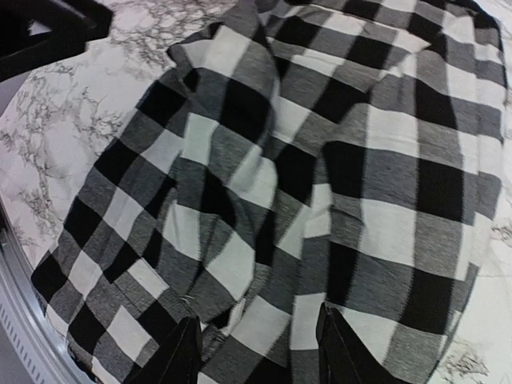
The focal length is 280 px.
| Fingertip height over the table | 11 centimeters |
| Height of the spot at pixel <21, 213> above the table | 0 centimeters |
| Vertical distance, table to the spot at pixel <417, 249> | 3 centimeters |
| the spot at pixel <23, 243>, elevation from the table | 0 centimeters |
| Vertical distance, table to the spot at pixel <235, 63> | 7 centimeters |
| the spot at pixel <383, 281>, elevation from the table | 3 centimeters |
